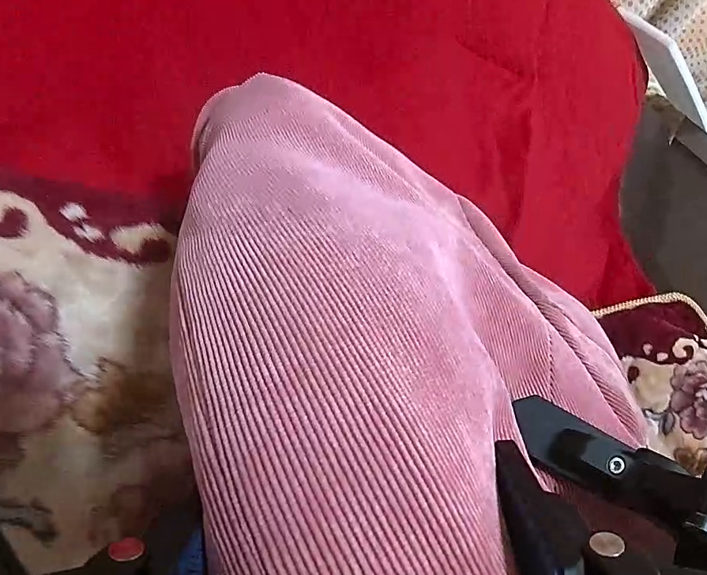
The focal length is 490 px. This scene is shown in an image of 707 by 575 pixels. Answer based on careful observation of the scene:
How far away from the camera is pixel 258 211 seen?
5.50 inches

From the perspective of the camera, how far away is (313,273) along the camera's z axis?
123mm

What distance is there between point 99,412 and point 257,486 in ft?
0.500

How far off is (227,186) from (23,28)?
32.9cm

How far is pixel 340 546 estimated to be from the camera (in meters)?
0.080

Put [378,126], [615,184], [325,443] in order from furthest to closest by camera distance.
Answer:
[615,184] > [378,126] > [325,443]

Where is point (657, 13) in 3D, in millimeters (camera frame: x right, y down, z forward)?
(686, -644, 816)

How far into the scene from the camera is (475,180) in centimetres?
51.5

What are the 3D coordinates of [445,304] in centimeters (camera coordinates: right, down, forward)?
(2.5, 0.5, 13.2)

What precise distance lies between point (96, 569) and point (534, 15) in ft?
2.212

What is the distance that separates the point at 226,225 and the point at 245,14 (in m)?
0.343

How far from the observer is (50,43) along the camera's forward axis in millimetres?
305

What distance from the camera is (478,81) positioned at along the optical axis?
1.656 ft

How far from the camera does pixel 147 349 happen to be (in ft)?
0.788

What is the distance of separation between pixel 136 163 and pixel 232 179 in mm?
262

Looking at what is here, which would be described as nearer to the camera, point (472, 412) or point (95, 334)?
point (472, 412)

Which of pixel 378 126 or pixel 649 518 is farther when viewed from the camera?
pixel 378 126

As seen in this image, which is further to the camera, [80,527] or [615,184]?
[615,184]

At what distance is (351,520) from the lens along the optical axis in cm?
8.4

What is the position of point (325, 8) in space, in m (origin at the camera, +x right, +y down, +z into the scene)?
(-0.028, -0.272, 0.415)

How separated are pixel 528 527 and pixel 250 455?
0.190 feet

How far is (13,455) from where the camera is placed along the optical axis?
16.3 cm

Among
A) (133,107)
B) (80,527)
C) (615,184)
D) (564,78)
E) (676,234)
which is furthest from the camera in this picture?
(676,234)
